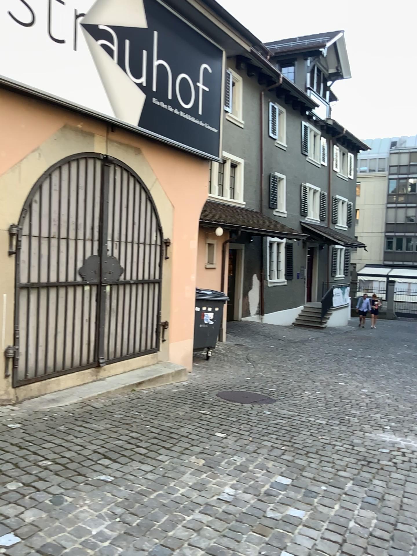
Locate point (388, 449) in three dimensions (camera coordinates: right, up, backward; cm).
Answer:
(158, -155, -402)

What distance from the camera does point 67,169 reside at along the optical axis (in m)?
4.98

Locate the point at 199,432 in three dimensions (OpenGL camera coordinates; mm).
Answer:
(-70, -1421, -4098)

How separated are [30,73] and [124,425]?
10.8 feet

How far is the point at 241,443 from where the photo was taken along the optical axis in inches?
155

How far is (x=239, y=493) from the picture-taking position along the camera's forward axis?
9.75ft

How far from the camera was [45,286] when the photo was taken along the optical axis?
483cm

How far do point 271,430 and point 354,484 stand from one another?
3.80ft

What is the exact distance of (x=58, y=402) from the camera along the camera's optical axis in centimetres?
459

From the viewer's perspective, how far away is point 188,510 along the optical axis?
8.82 feet

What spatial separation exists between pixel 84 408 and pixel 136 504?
1.92 metres

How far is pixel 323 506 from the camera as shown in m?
2.91

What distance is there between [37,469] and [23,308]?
1999 mm

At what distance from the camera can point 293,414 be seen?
489 centimetres

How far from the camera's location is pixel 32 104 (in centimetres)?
453

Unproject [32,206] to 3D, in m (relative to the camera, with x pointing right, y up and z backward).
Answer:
(-1.76, 0.66, -4.64)
